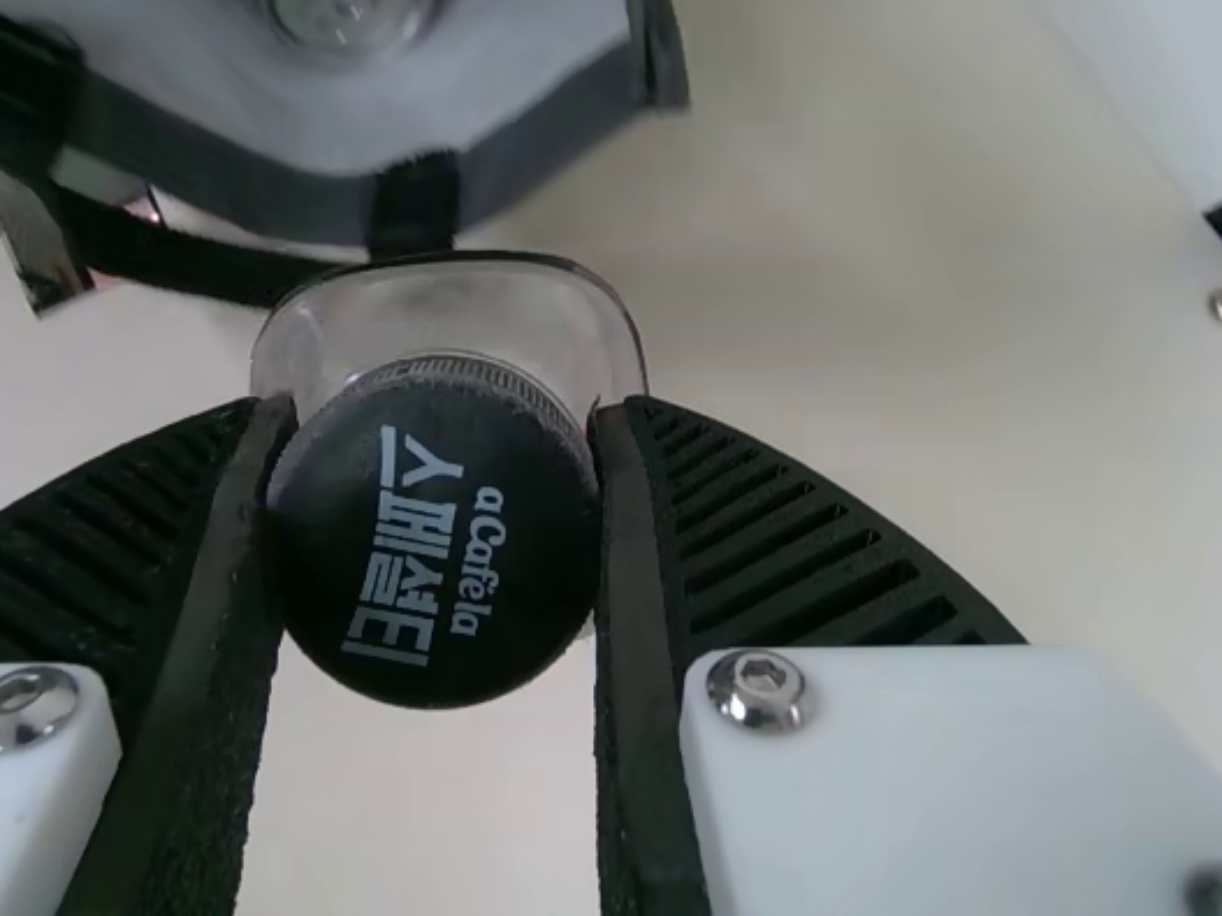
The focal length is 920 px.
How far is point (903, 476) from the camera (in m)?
0.348
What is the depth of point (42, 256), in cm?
35.8
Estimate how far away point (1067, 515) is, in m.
0.346
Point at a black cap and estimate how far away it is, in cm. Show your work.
Position in the image: (432, 522)
Opposite edges: (433, 358), (433, 706)
Size in pixels = 706 − 358 = 348 px
Actual size ≈ 3.8 cm
Distance = focal length × actual size ÷ size in pixels = 920 × 3.8 ÷ 348 = 10.0 cm
